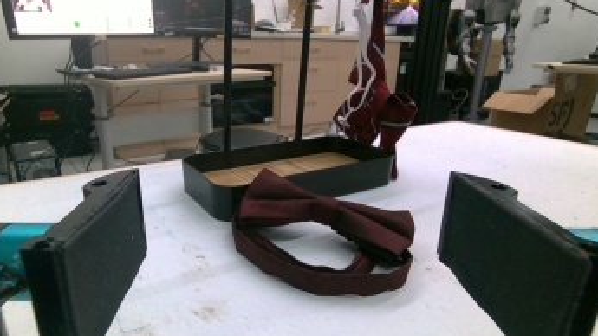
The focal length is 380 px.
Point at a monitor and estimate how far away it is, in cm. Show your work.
Location: (65, 0)
Opposite edges: (0, 1), (151, 1)
Span in the image = 151 - 0 = 151 px
True span ≈ 58.7 cm
Depth = focal length × true span / span in the image = 380 × 58.7 / 151 = 147.7 cm
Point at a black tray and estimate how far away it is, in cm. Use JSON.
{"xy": [331, 180], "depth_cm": 33.9}
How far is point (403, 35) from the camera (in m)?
3.203
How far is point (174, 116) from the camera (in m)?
2.015
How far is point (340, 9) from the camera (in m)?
2.980
